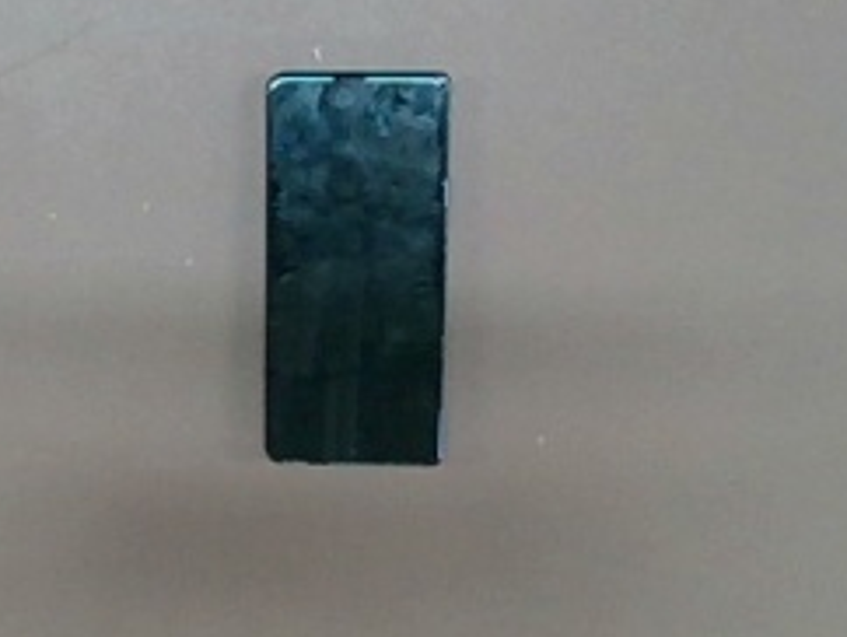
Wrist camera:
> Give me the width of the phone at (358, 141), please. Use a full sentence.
The physical width of the phone at (358, 141) comes out to 70 mm.
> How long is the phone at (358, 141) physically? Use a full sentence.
From one end to the other, the phone at (358, 141) is roughly 156 mm.
